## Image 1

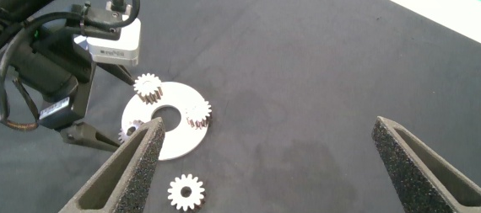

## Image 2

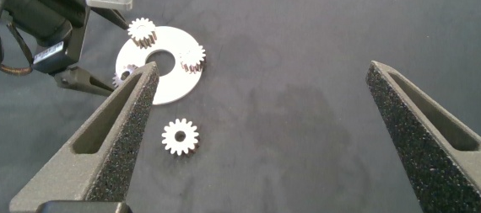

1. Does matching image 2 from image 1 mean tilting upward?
no
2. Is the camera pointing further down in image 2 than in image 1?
yes
